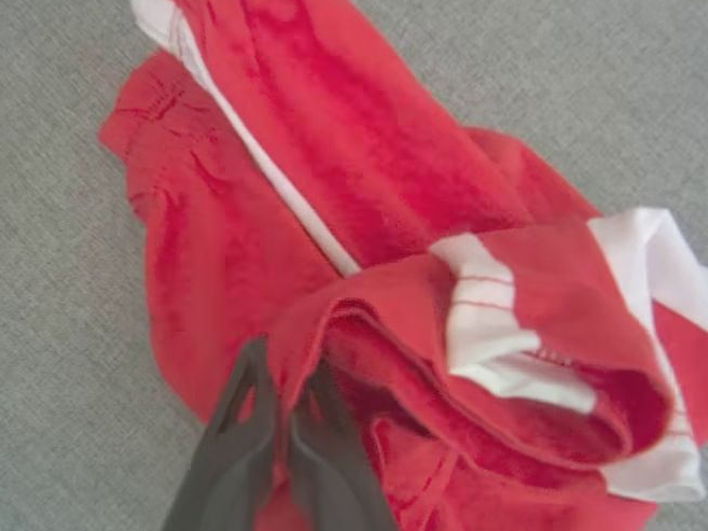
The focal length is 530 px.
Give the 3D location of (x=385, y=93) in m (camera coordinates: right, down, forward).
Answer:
(0.007, -0.040, 0.130)

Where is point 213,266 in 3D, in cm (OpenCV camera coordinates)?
(-3.5, 0.0, 12.9)

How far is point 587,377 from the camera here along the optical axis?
112mm

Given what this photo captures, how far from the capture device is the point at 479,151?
13.7 cm

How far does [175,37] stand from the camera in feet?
0.38

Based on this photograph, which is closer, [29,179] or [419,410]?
[419,410]

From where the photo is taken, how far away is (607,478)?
0.388ft

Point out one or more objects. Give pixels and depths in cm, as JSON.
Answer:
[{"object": "red shorts", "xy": [324, 134], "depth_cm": 12.8}]

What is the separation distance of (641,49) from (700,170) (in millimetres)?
45

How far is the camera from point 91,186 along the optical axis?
0.497 ft

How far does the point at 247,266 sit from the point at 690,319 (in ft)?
0.34

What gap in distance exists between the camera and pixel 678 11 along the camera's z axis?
206 mm

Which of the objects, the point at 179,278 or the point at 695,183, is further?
the point at 695,183

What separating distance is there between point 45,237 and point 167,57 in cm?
6.4

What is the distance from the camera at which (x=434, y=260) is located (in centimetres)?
11.9

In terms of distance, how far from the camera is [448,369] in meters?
0.10

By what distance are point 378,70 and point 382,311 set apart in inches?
2.36
